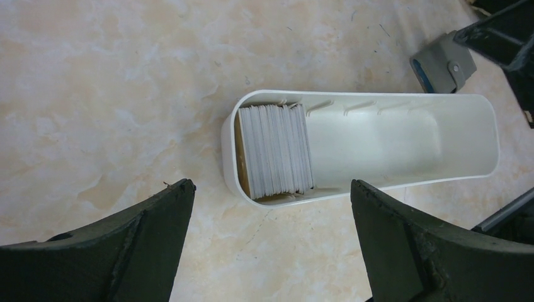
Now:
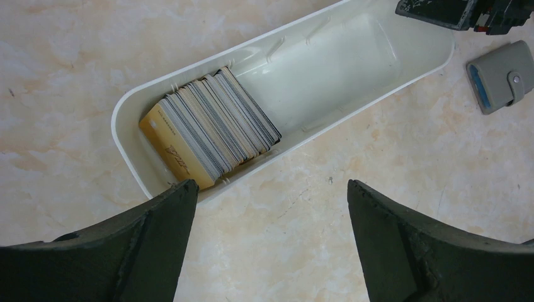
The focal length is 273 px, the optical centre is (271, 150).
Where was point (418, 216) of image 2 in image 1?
on the gripper
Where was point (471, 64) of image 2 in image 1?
[414, 58]
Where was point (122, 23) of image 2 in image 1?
[43, 67]
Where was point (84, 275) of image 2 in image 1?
on the gripper
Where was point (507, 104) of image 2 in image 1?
[452, 92]
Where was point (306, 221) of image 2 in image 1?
[276, 241]
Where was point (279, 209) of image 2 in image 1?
[246, 234]
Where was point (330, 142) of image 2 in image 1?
hidden
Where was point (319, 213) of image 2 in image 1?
[288, 230]
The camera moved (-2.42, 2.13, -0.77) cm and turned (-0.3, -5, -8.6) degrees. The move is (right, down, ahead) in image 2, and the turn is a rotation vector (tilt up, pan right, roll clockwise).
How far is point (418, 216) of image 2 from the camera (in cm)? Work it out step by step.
Match in image 1: it moves with the camera, so can't triangulate
Depth ≈ 9.4 cm
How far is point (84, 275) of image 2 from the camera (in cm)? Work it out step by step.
Match in image 1: it moves with the camera, so can't triangulate
Depth ≈ 6.0 cm
